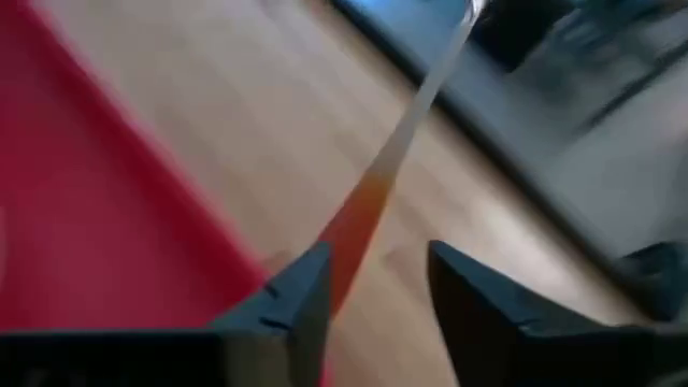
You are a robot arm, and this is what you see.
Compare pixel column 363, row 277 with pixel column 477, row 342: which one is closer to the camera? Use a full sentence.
Pixel column 363, row 277 and pixel column 477, row 342 differ in depth, and the closer of them is pixel column 477, row 342.

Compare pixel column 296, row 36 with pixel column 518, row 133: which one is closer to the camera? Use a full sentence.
Pixel column 296, row 36 and pixel column 518, row 133 differ in depth, and the closer of them is pixel column 296, row 36.

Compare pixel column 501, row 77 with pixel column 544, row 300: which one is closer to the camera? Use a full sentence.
Pixel column 501, row 77 and pixel column 544, row 300 differ in depth, and the closer of them is pixel column 544, row 300.

